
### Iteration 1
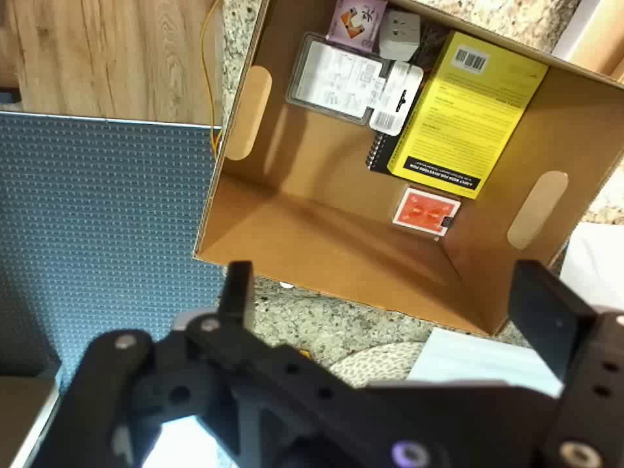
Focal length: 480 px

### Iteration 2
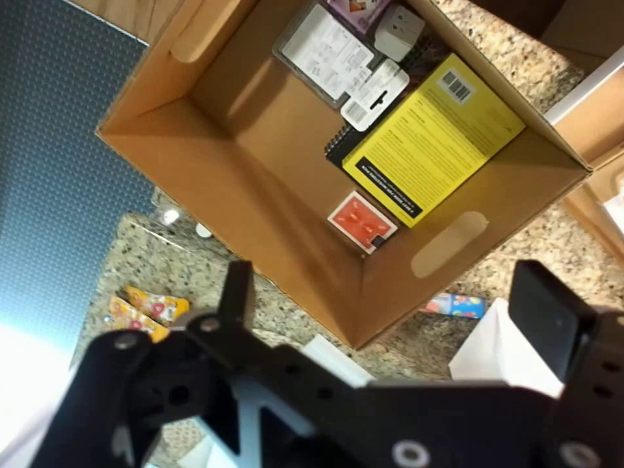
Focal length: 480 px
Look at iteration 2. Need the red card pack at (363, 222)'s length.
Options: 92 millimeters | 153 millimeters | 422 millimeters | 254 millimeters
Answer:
92 millimeters
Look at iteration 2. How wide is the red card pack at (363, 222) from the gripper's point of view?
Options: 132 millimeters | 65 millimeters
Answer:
65 millimeters
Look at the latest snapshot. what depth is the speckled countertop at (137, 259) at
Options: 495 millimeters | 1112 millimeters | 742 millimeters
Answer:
742 millimeters
